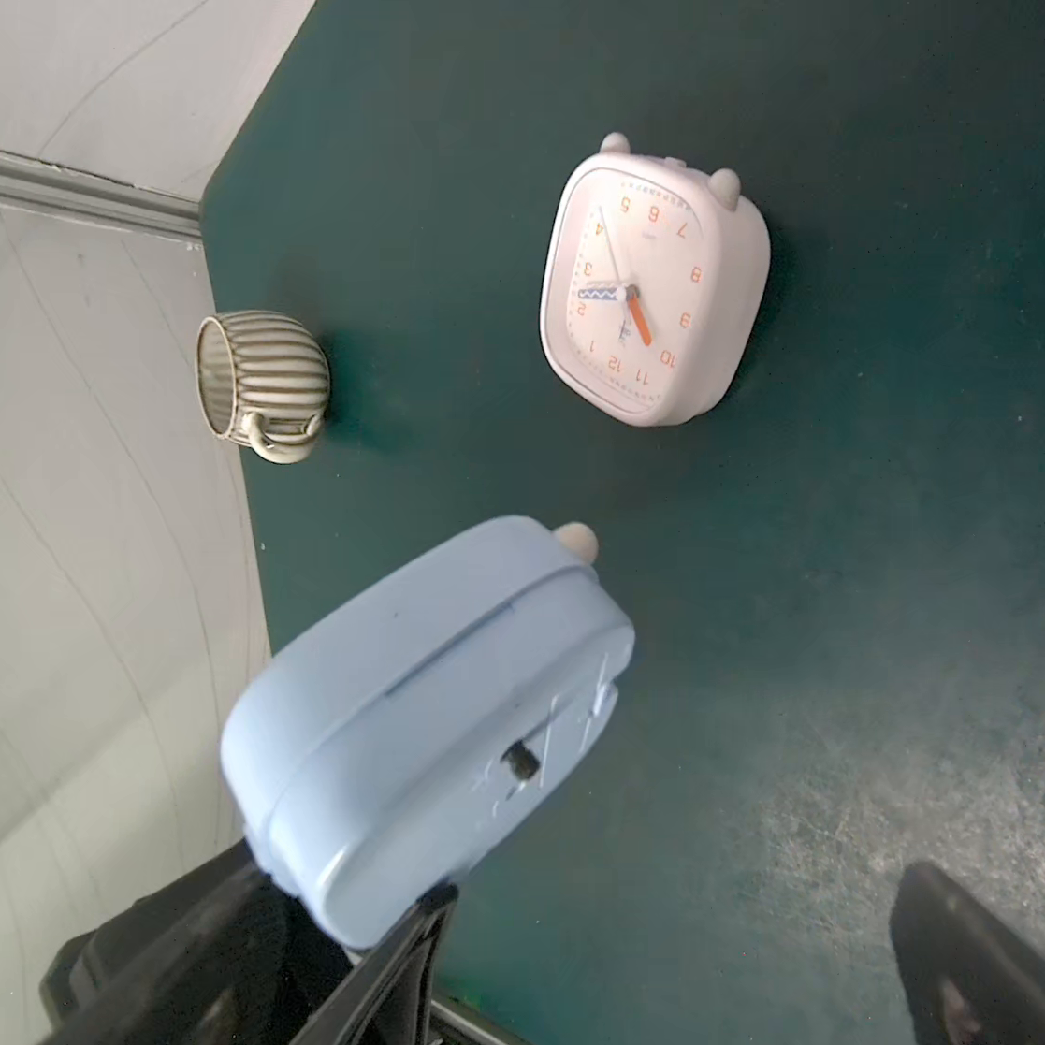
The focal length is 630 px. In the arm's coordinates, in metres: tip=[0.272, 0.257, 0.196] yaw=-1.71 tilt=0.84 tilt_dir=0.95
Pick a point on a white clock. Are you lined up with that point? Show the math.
White clock: pixel (661, 239)
Going straight down, the gripper lands at: (940, 661)
Gap right in the picture ≈ -0.093 m
Gap up in the picture ≈ 0.146 m
Picture right, in the arm's axes = (cos(yaw), sin(yaw)) = (cos(-1.71), sin(-1.71)) = (-0.139, -0.990)
Picture up, in the arm's axes = (-sin(yaw), cos(yaw)) = (0.990, -0.139)
Move = gap right * picture right + gap up * picture up = -0.093 * (-0.139, -0.990) + 0.146 * (0.990, -0.139) = (0.157, 0.072) m
Target = tip + move = (0.272, 0.257) + (0.157, 0.072) = (0.429, 0.329) m
Distance to move = sqrt(0.157^2 + 0.072^2) = 0.173 m
Lined up (within 0.02 m)? 0.173 >= 0.02, so no
